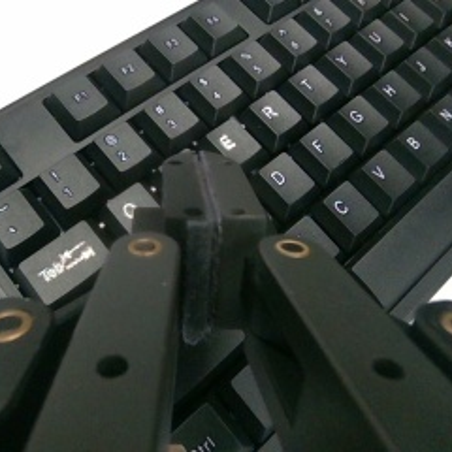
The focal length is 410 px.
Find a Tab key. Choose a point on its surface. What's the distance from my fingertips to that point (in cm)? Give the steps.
Where the fingertips would meet: pixel (185, 208), depth ≈ 10.8 cm
Tab key: pixel (64, 266), depth ≈ 10.8 cm
Ahead = object depth - fingertip depth = 10.8 - 10.8 = 0.0 cm
Right of the fingertips ≈ -3.2 cm
Down from the fingertips ≈ 1.5 cm
Total distance = √(ahead² + right² + down²) = √(0.0² + (-3.2)² + 1.5²) = 3.5 cm
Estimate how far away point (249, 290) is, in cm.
8.4
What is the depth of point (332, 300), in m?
0.07
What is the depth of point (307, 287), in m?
0.07
